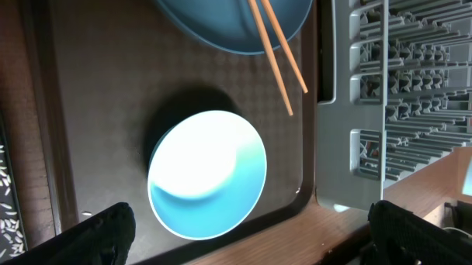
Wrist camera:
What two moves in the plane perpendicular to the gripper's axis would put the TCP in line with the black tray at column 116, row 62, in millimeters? The in-plane displacement from the gripper axis to the black tray at column 116, row 62 amounts to 116 millimeters to the left and 26 millimeters up.
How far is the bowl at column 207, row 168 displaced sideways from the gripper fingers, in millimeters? Roughly 46 millimeters to the left for the bowl at column 207, row 168.
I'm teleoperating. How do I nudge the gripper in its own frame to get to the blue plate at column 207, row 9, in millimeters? The fingertips will meet the blue plate at column 207, row 9 after a gripper-frame move of 44 millimeters to the left, 66 millimeters up and 217 millimeters forward.
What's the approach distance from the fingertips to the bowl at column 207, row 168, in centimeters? Something like 15.5 centimeters.
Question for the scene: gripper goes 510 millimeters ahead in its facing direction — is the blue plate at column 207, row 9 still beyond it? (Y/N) N
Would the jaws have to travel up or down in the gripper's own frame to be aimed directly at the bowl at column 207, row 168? For pointing at the bowl at column 207, row 168, the required vertical shift in the gripper's frame is down.
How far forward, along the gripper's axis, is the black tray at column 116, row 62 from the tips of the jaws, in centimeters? Something like 15.1 centimeters.
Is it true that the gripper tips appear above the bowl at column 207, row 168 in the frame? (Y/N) N.
